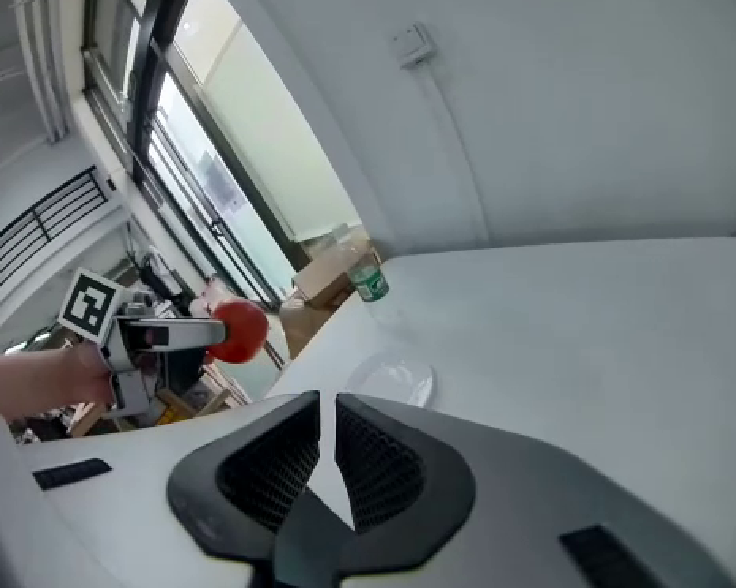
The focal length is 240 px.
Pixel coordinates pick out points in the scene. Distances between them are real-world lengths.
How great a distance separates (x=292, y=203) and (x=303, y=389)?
1.153 metres

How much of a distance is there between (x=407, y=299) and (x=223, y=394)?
75.0cm

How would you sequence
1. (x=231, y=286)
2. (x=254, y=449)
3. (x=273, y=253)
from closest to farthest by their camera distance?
(x=254, y=449)
(x=273, y=253)
(x=231, y=286)

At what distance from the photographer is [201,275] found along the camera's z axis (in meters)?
3.105

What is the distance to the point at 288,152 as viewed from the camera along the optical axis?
102.3 cm

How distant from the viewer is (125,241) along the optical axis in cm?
275.2

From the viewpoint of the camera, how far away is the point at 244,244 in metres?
1.884

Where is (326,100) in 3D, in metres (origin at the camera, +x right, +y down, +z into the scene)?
(-0.095, -0.530, 0.530)

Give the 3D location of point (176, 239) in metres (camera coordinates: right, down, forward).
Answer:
(-2.814, -0.785, 2.797)

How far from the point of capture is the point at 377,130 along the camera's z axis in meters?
0.544

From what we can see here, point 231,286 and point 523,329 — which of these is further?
point 231,286

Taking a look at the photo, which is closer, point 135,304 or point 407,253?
point 135,304

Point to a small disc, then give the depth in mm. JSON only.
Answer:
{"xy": [391, 380], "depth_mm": 379}

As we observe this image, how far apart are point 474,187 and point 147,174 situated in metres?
3.269

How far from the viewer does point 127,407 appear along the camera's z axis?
16.0 cm

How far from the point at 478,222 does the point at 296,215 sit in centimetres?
107.7

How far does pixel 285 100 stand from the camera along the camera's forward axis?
2.668 feet

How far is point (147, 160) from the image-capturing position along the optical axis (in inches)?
68.61
